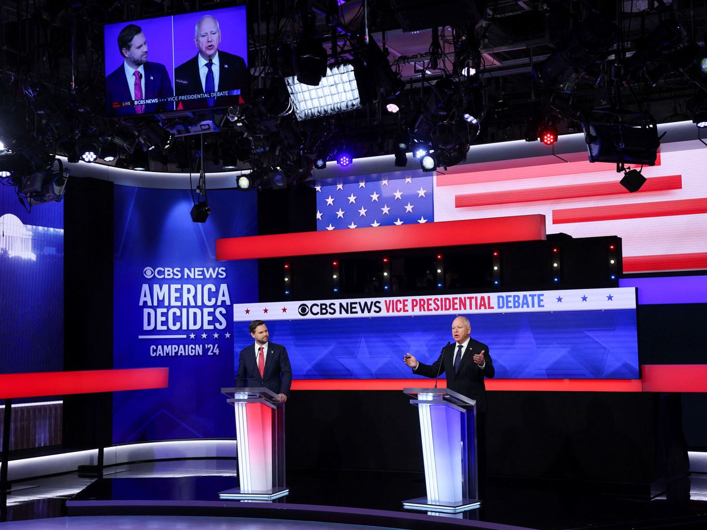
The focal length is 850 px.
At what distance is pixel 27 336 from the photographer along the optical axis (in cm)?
1014

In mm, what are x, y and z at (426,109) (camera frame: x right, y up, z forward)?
(696, 1476, 8077)

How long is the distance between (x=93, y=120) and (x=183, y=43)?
2.39 m

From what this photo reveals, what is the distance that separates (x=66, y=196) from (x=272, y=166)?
2.92 m

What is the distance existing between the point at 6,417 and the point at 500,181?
6.16 m

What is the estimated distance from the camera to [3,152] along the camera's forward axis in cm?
799

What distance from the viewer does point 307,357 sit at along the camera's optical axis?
936 cm

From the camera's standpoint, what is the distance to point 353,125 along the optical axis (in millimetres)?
10688

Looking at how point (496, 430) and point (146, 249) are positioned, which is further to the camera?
point (146, 249)

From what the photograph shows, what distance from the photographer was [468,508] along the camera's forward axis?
6217mm

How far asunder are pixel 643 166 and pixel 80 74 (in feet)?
21.5

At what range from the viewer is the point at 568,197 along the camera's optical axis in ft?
33.6

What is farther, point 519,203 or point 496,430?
point 519,203

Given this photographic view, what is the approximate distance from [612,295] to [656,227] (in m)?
2.30

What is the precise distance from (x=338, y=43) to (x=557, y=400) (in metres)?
4.12

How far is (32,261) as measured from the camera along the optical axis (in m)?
10.3

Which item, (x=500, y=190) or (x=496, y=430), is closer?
(x=496, y=430)

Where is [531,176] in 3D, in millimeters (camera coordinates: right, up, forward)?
(2179, 1080, 10402)

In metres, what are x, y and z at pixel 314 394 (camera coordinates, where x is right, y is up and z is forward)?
(-0.42, -1.39, 9.11)

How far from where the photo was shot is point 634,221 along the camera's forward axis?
9935mm

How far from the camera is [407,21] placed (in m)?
5.30
